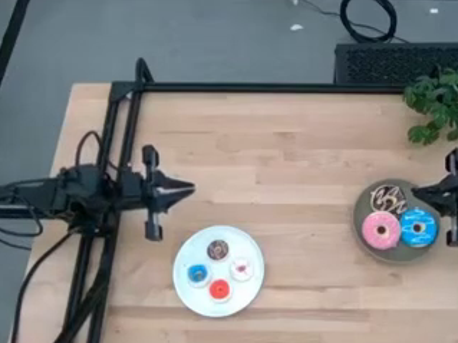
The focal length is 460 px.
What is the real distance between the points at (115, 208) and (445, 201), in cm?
62.0
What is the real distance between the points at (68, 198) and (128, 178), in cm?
13.0
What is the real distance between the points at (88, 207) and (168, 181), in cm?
15.4
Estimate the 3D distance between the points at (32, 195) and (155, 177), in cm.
23.3
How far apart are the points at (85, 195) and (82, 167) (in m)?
0.050
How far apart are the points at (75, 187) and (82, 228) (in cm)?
18.0
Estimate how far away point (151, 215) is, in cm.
86.7
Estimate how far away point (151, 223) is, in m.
0.837
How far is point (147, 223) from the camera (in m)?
0.837
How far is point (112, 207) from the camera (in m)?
0.861
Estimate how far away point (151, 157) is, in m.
0.870
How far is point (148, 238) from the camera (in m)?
0.833
